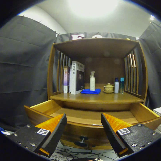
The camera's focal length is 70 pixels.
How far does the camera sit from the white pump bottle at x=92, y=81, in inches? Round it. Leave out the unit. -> 23
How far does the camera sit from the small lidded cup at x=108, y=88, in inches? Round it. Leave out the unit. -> 21
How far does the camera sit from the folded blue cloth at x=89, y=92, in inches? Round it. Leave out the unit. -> 22
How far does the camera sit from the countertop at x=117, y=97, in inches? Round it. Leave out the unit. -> 16
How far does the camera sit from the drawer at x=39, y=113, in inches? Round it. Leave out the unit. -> 8
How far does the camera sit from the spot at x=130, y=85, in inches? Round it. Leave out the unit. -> 19
